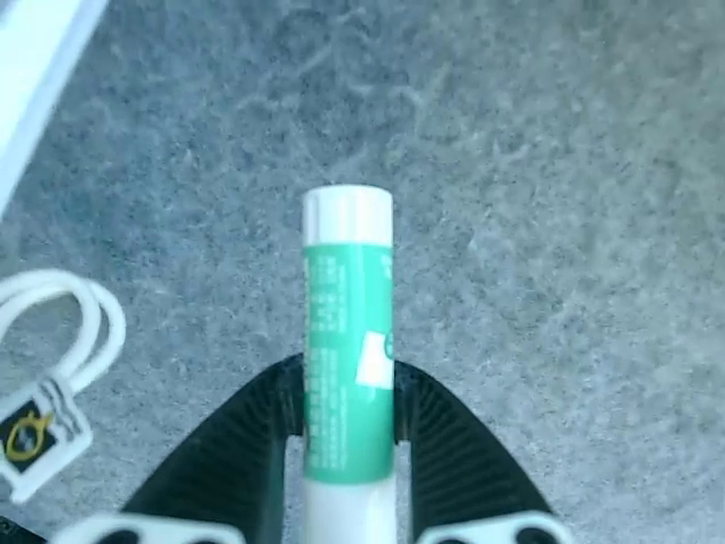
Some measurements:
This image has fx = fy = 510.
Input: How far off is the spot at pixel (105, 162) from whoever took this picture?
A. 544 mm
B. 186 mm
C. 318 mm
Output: B
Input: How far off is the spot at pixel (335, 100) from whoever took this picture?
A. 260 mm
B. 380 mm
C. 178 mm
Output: C
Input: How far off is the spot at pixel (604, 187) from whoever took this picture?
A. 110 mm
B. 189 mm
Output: B
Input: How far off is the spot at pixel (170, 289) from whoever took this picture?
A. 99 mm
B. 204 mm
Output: B
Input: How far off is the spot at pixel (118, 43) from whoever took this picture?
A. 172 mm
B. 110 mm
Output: A
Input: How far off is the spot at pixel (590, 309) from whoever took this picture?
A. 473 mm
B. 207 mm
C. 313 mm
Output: B
